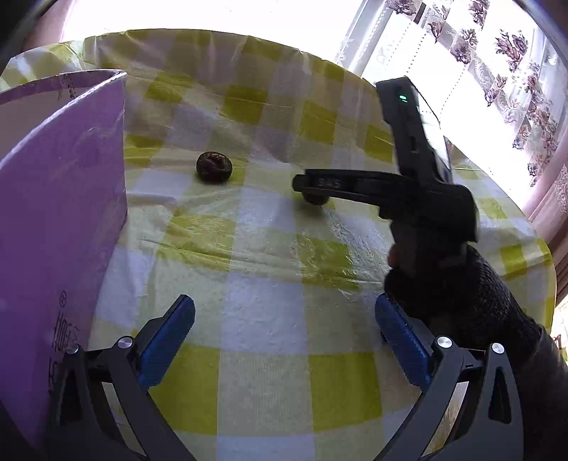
Prompt: Which is farther from the spot the photo was taken from, pixel column 176, row 132 or pixel column 116, row 270?
Response: The more distant is pixel column 176, row 132.

Prompt: Could you check if pixel column 310, row 85 is closer to the camera than 25 inches? Yes or no?
Response: yes

Prompt: For this photo, is pixel column 207, row 121 or pixel column 339, row 153 closer to the camera?
Response: It looks like pixel column 207, row 121 is nearer.

Prompt: Which is closest to the camera between pixel column 271, row 205 and pixel column 386, row 61?
Response: I'd say pixel column 271, row 205.

Prompt: Please compute the straight-line distance between pixel column 339, row 153 and pixel column 310, row 85. Answer in inches.
Response: 4.5 inches or so.

Prompt: In the actual world, pixel column 386, row 61 is how far from pixel column 271, row 205, in inches?
Response: Looks like 16.8 inches.

